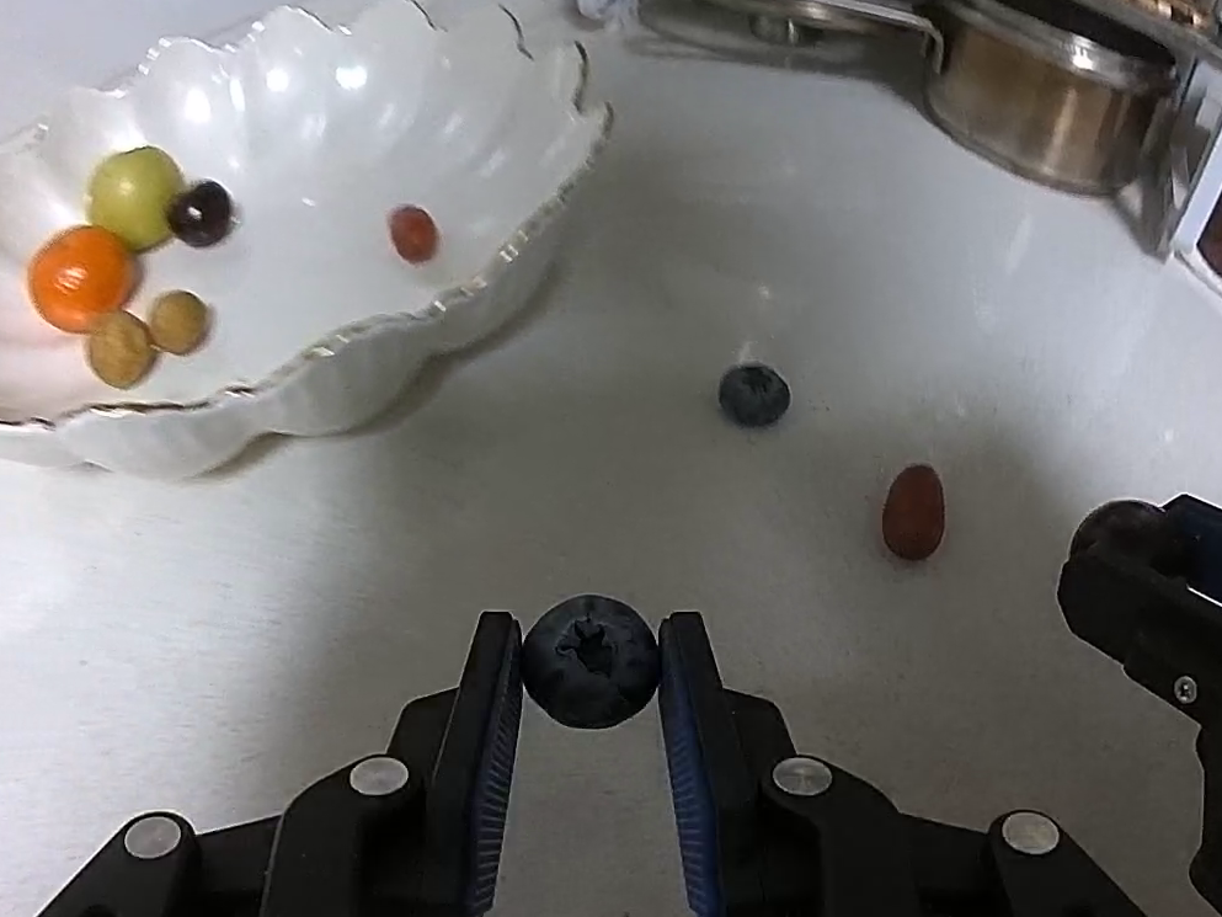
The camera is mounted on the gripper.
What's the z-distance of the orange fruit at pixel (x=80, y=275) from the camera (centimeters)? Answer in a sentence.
From the viewpoint of this photo, the orange fruit at pixel (x=80, y=275) is 24 centimeters away.

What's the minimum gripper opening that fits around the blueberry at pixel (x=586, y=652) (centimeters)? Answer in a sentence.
The blueberry at pixel (x=586, y=652) is roughly 2 centimeters across.

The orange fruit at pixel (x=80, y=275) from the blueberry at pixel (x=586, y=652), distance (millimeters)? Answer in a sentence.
The distance of the orange fruit at pixel (x=80, y=275) from the blueberry at pixel (x=586, y=652) is about 255 millimeters.

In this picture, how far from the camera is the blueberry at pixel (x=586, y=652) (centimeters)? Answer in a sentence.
The blueberry at pixel (x=586, y=652) appears at a camera distance of 12 centimeters.

